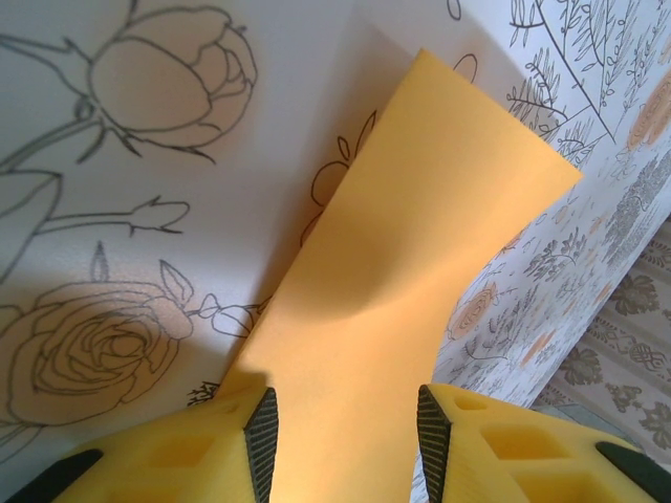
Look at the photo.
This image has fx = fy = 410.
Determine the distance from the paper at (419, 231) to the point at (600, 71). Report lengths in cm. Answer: 9.3 cm.
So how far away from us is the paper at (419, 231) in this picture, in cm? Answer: 9.1 cm.
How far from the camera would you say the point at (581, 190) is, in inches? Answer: 7.4 in.
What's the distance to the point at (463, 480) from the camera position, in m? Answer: 0.061 m.
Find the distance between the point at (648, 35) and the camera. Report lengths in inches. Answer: 5.6 in.
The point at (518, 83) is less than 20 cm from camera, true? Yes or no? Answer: Yes.
